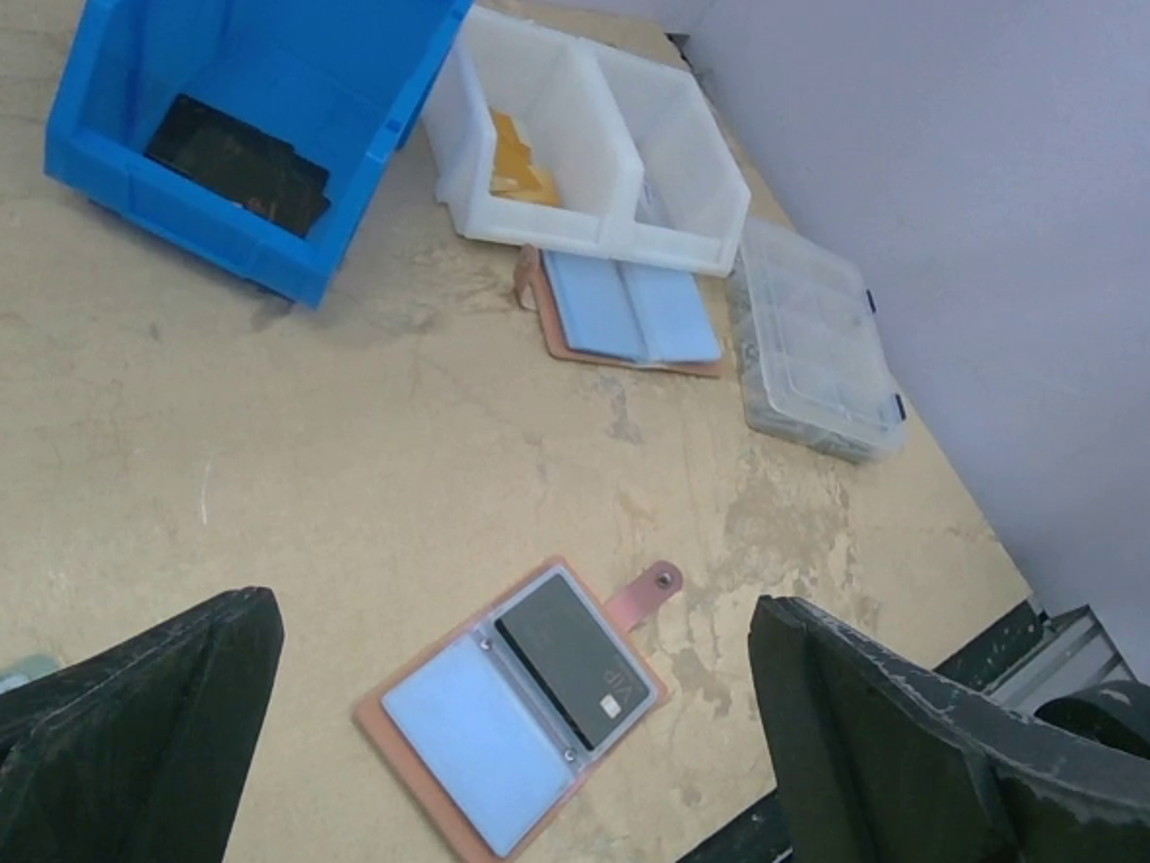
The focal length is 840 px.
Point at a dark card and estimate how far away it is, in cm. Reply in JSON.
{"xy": [572, 652], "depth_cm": 45.9}
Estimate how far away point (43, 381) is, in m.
0.40
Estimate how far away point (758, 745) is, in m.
0.51
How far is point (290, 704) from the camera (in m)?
0.39
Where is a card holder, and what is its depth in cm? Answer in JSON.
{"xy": [455, 729], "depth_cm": 41.5}
